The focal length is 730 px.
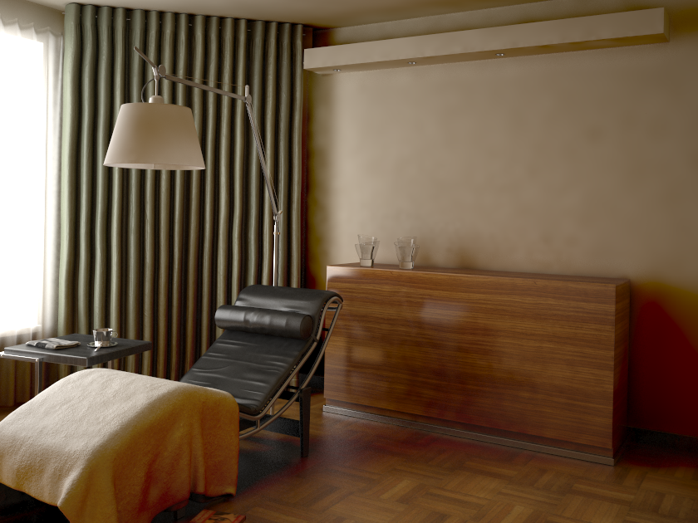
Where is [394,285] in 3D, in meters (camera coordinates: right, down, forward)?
(0.26, 0.14, 4.27)

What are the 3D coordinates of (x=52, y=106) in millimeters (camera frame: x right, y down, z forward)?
(-1831, -957, 4438)

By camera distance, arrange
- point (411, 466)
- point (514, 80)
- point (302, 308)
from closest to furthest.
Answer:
point (411, 466)
point (302, 308)
point (514, 80)

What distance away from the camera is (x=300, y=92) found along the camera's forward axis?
4805 mm

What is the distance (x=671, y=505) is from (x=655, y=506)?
8 centimetres

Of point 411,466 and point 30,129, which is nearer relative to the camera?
point 411,466

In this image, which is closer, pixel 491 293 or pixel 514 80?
pixel 491 293

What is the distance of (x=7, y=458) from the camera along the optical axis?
9.00 feet

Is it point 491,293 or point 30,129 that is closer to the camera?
point 491,293

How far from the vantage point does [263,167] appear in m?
4.17

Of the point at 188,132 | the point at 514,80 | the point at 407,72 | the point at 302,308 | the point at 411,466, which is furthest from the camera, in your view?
the point at 407,72

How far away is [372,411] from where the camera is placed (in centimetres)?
442

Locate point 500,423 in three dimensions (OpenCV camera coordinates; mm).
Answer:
(806, 861, 3998)

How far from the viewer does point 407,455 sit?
380cm

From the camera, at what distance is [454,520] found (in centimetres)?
302

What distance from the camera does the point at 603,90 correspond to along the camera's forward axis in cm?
406

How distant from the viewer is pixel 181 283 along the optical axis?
4.75 metres

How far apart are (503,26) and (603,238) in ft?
4.31

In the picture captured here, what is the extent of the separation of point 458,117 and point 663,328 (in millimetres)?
1672

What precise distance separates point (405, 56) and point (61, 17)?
221 centimetres

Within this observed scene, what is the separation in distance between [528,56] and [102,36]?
2589 mm

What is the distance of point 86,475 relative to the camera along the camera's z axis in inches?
100

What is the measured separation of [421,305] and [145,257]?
1767mm
